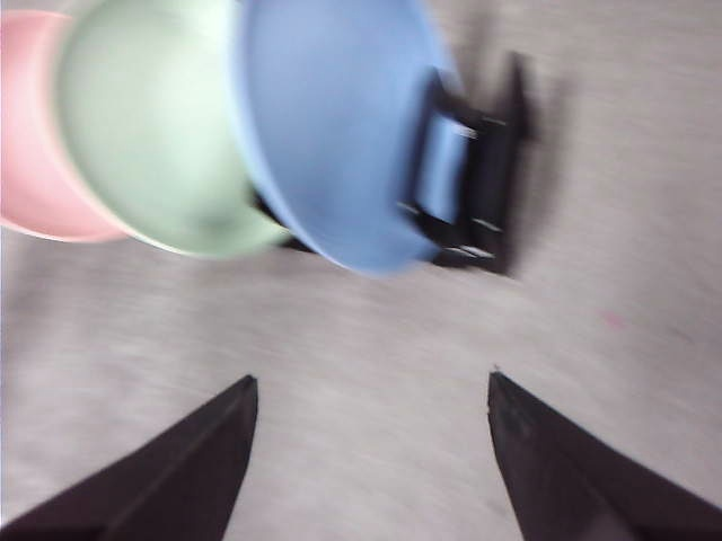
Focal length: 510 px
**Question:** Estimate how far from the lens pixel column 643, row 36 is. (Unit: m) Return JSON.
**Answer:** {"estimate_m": 0.374}

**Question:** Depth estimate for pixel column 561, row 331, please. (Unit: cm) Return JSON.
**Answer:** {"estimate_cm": 32.3}

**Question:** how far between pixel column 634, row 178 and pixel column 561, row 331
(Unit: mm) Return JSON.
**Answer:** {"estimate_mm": 115}

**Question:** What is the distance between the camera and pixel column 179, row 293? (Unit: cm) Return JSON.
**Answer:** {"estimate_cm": 44.4}

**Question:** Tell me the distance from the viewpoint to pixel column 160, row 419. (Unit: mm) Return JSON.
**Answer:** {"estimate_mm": 405}

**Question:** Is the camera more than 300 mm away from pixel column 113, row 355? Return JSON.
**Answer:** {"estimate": true}

